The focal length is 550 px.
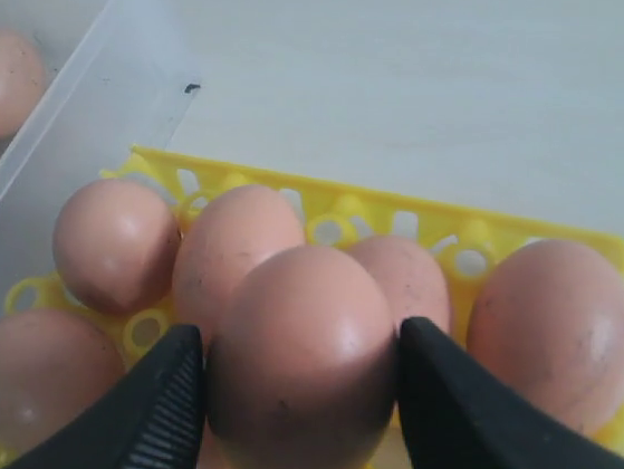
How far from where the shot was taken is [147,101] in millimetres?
263

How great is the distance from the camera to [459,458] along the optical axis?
0.09 m

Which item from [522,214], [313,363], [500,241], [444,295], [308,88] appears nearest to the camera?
[313,363]

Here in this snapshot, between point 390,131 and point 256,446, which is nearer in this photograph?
point 256,446

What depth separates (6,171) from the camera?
0.611 feet

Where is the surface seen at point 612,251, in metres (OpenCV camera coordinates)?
(0.092, 0.005, 0.175)

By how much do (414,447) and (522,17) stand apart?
24.1 cm

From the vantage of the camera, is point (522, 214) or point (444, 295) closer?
point (444, 295)

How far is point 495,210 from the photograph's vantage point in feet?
0.77

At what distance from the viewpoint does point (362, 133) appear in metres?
0.26

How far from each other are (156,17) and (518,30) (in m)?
0.17

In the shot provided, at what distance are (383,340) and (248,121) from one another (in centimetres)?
18.4

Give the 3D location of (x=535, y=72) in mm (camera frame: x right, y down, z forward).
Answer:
(105, -77, 263)

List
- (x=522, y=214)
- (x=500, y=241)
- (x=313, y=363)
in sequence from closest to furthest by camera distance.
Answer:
(x=313, y=363)
(x=500, y=241)
(x=522, y=214)

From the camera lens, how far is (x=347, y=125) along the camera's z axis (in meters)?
0.26

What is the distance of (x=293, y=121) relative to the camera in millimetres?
264

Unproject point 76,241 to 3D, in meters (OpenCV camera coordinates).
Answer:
(-0.073, 0.002, 0.169)

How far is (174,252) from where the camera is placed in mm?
181

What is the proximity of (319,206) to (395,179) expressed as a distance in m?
0.06

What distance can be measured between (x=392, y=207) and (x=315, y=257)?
0.09 metres

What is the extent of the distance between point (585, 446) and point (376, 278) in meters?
0.08

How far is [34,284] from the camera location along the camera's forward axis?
0.19 meters
